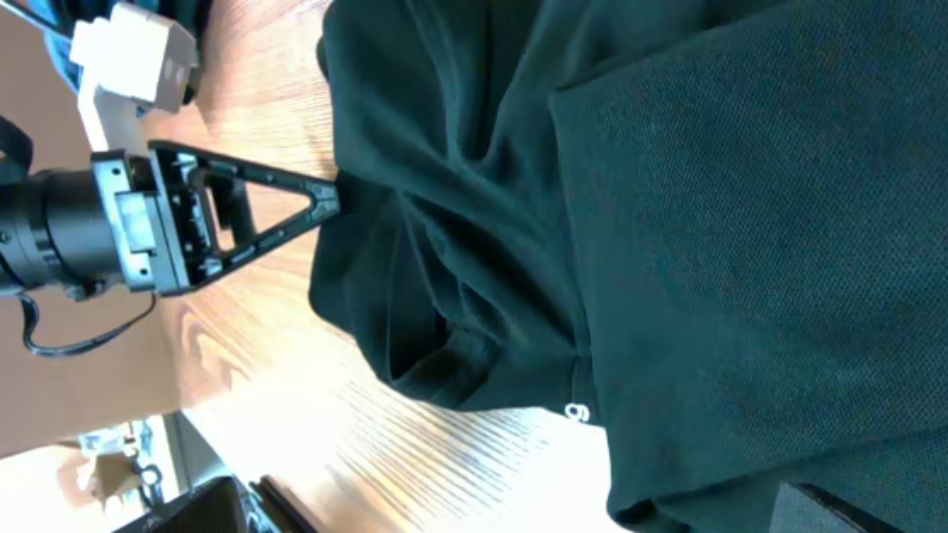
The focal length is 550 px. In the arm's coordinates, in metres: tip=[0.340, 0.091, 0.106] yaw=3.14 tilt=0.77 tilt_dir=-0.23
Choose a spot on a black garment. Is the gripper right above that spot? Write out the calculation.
Black garment: pixel (705, 227)
Where the gripper would land: (714, 382)
Offset right in the picture: about -0.005 m
Offset up in the picture: about 0.041 m
Picture right, in the arm's axes = (cos(yaw), sin(yaw)) = (cos(3.14), sin(3.14)) = (-1.000, 0.002)
Picture up, in the arm's axes = (-sin(yaw), cos(yaw)) = (-0.002, -1.000)
Move = offset right * picture right + offset up * picture up = -0.005 * (-1.000, 0.002) + 0.041 * (-0.002, -1.000) = (0.005, -0.041) m
New position = tip + move = (0.340, 0.091) + (0.005, -0.041) = (0.345, 0.050) m
Distance to move = sqrt(0.005^2 + (-0.041)^2) = 0.041 m
Lined up (within 0.02 m)? 0.041 >= 0.02, so no
